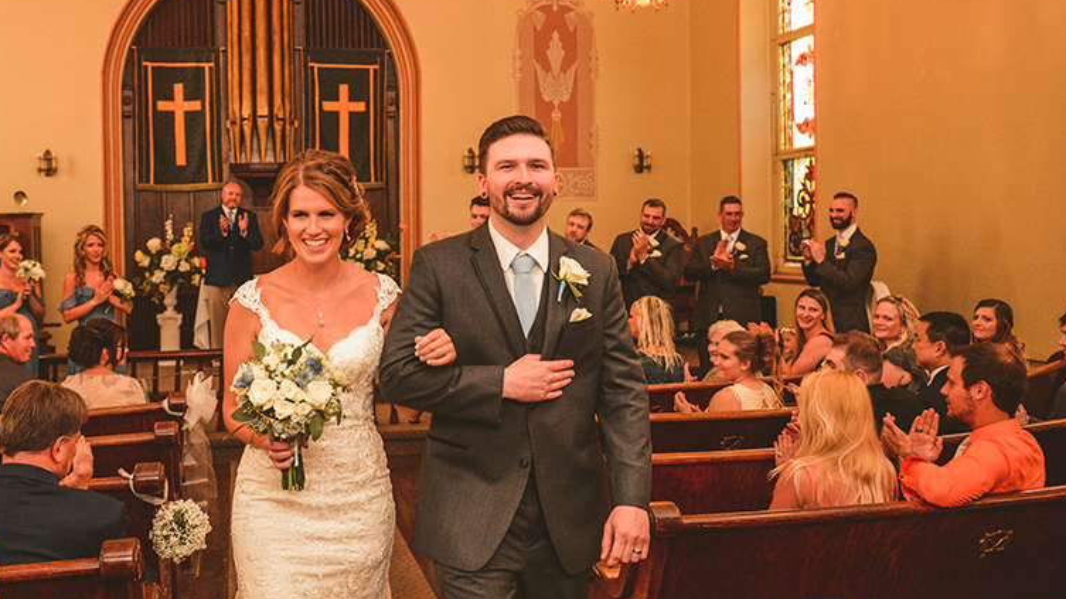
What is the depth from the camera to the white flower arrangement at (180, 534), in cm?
320.7
